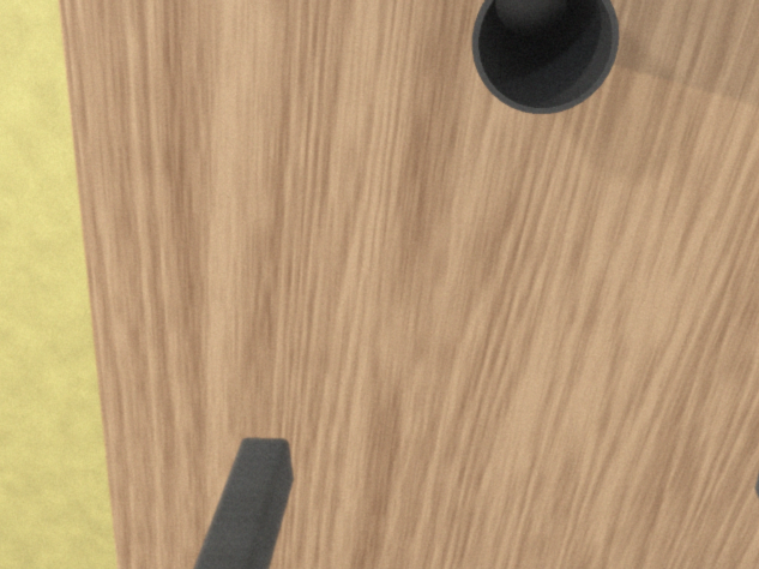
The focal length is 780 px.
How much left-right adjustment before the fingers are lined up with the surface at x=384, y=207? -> 2.5 in left
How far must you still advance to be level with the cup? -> 13.1 in
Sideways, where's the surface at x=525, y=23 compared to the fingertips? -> 0.9 in right
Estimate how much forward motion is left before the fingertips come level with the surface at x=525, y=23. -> 14.1 in
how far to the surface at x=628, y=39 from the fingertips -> 14.7 in
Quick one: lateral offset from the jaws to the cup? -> 1.2 in right
